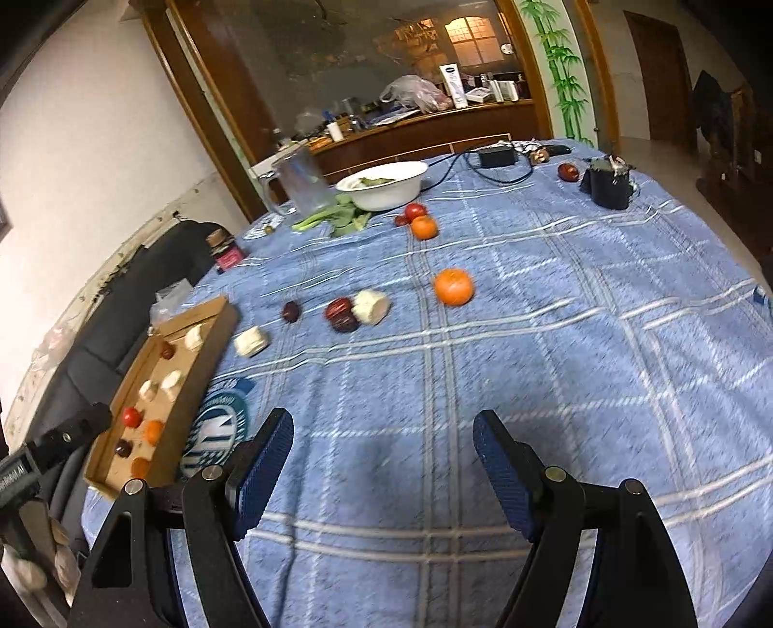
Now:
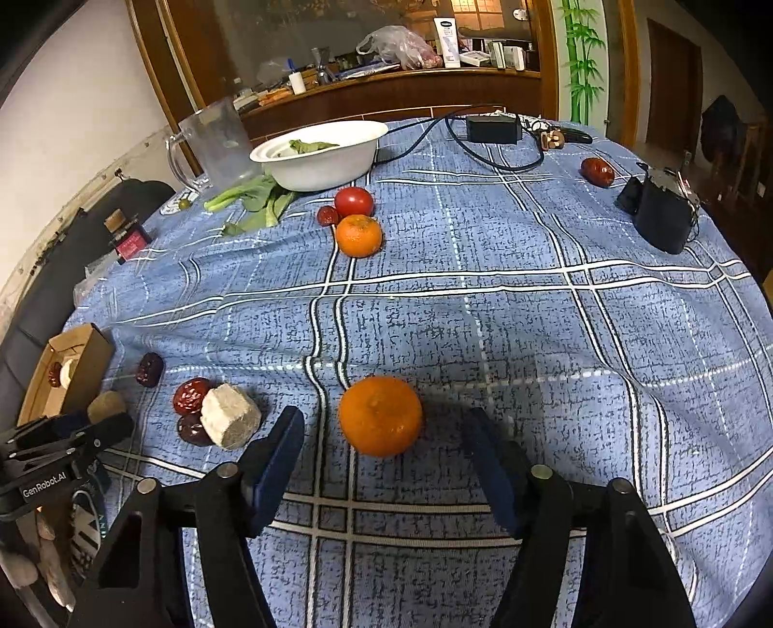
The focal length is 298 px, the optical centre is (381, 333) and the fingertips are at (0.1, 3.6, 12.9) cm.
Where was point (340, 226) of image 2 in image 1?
[413, 223]
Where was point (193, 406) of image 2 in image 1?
[342, 311]
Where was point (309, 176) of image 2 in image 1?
[379, 200]
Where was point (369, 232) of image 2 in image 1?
[430, 223]
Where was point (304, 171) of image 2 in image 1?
[378, 197]
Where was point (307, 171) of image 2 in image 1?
[380, 197]
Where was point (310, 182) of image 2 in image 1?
[381, 204]
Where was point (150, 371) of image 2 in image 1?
[294, 311]
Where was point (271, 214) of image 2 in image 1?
[360, 225]
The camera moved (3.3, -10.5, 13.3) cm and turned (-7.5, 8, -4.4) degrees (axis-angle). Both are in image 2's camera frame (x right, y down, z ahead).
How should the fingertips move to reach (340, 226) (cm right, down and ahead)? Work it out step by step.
In image 1: (413, 223)
Lens distortion: too large to triangulate
Depth ≈ 19.7 cm
Right of the camera ≈ -2.9 cm
Down from the camera ≈ -7.5 cm
From the fingertips = (right, down, depth) - fingertips = (-2.9, -7.5, 19.7) - (0.1, 3.6, 12.9) = (-3.0, -11.1, 6.8) cm
Between the fingers? no
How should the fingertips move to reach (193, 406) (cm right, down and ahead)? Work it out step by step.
In image 1: (342, 311)
Lens distortion: too large to triangulate
Depth ≈ 14.1 cm
Right of the camera ≈ -10.7 cm
Down from the camera ≈ 4.1 cm
From the fingertips = (right, down, depth) - fingertips = (-10.7, 4.1, 14.1) - (0.1, 3.6, 12.9) = (-10.8, 0.5, 1.2) cm
Between the fingers? no
